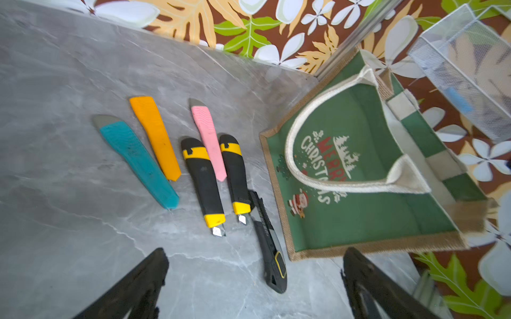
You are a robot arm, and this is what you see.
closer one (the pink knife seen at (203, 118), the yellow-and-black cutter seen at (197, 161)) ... yellow-and-black cutter
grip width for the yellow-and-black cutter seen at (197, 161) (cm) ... 3
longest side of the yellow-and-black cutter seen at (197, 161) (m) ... 0.16
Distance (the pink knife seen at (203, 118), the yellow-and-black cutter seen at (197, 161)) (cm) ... 9
